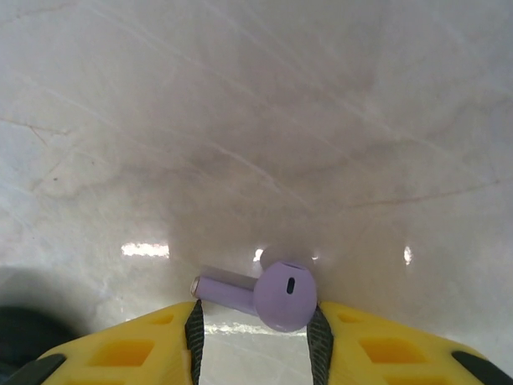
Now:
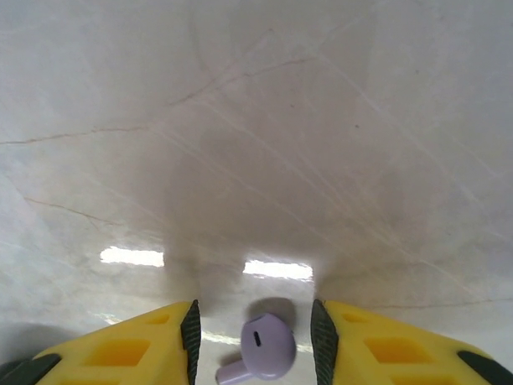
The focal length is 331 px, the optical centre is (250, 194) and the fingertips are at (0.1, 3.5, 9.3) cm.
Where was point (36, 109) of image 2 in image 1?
out of view
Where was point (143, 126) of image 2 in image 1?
[69, 1]
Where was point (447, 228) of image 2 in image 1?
[434, 88]
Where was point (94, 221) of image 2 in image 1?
[38, 132]
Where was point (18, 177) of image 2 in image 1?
out of view
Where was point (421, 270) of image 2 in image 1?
[410, 149]
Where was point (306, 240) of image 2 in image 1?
[268, 124]
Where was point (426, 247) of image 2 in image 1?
[412, 118]
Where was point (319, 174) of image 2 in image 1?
[273, 35]
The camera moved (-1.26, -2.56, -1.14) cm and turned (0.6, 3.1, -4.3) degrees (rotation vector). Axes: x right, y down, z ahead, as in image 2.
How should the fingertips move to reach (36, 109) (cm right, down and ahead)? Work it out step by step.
Same point in image 1: out of view, so can't triangulate
Depth ~ 7.8 cm
Right of the camera = (x - centre x) * depth / focal length = (36 - 250) * 7.8 / 331 = -5.0 cm
Down from the camera = (y - centre y) * depth / focal length = (109 - 194) * 7.8 / 331 = -2.0 cm
From the fingertips = (right, down, depth) - fingertips = (-5.0, -2.0, 7.8) - (0.1, 3.5, 9.3) = (-5.1, -5.5, -1.5) cm
Would the fingertips close on that exact spot? no
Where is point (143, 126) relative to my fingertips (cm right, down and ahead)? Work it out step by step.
Same point in image 1: (69, 1)
Lens distortion: small
Corrected for the turn = (69, 1) rotated by (-0.6, -3.1, 4.3) degrees = (62, -14)
Disparity in y = -14 - 126 = -140 px
Pixels from centre = -14 - 194 = -208 px
Depth = (focal length * move down - pixels from centre * move ahead) / disparity = (331 * (-2.56) - (-208) * (-1.14)) / (-140) = (-847.36 - 237.12) / (-140) = -1084.48 / (-140) = 7.7 cm
Right of the camera = (x - centre x) * depth / focal length = (143 - 250) * 7.7 / 331 = -2.5 cm
Down from the camera = (y - centre y) * depth / focal length = (126 - 194) * 7.7 / 331 = -1.6 cm
From the fingertips = (right, down, depth) - fingertips = (-2.5, -1.6, 7.7) - (0.1, 3.5, 9.3) = (-2.6, -5.1, -1.6) cm
Would the fingertips close on that exact spot? no
